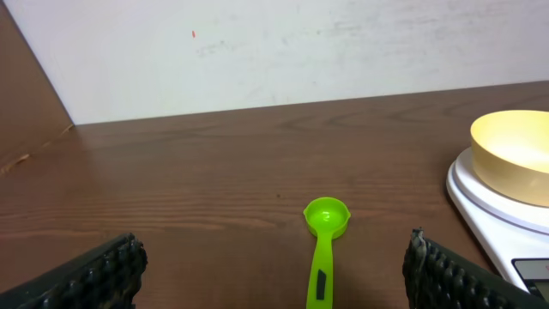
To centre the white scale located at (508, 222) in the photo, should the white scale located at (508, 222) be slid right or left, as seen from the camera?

Left.

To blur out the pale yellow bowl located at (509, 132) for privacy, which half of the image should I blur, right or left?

Right.

